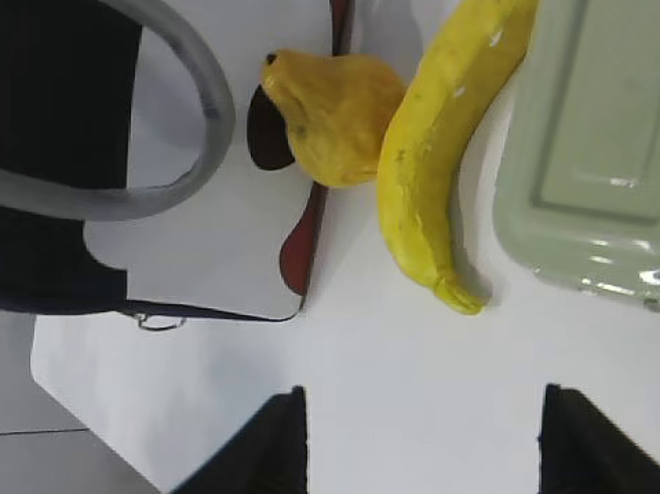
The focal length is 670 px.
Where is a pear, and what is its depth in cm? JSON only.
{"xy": [334, 114], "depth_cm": 36.2}
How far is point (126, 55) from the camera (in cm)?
36.1
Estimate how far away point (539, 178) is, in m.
0.255
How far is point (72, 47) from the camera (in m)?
0.339
